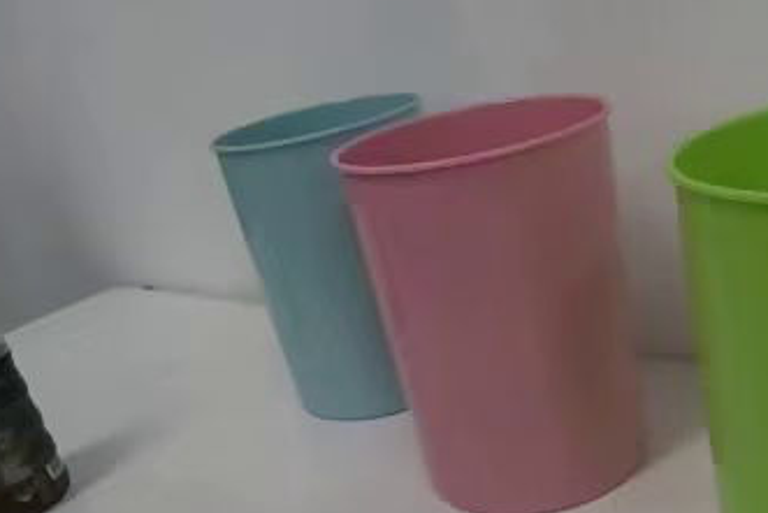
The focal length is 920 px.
**Question:** To set a sponge in the same half of the image as the bottle at (12, 463), should the robot put it in the right or left half?
**Answer:** left

**Question:** Which vertical edge of the frame is not the closest one to the pink bin at (500, 277), right or left?
**Answer:** left

